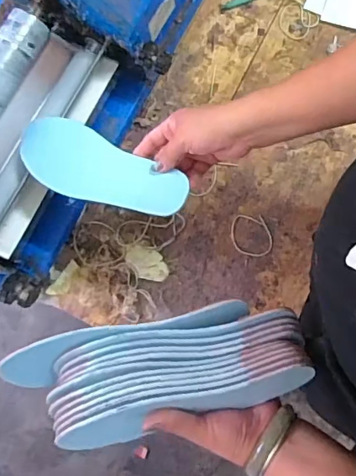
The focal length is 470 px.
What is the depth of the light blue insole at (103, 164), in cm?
55.0
